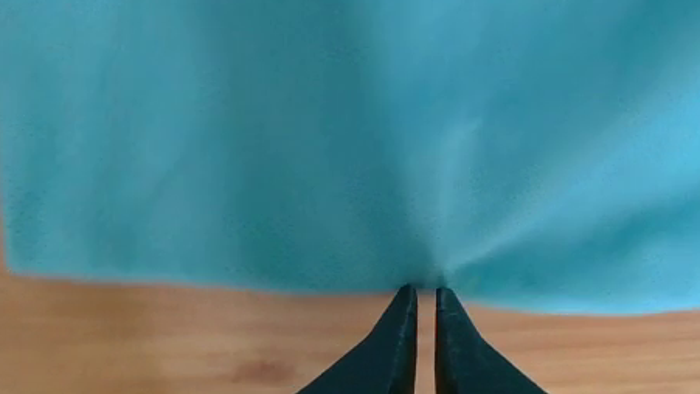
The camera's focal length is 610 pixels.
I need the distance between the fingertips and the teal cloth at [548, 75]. 0.063m.
